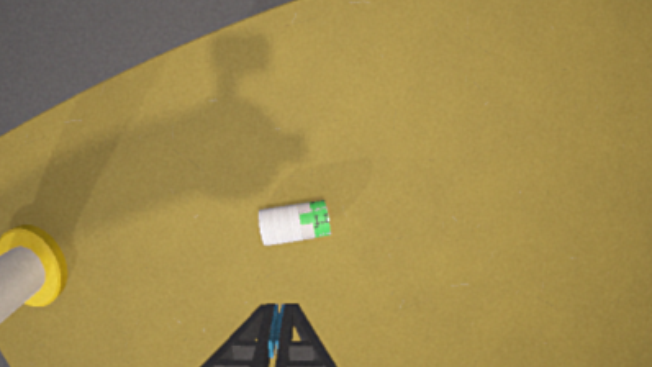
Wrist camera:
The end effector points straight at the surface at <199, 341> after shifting 11.6 centimeters to the left and 20.2 centimeters down.
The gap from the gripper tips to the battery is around 26.5 centimeters.
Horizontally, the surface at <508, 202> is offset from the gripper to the right.
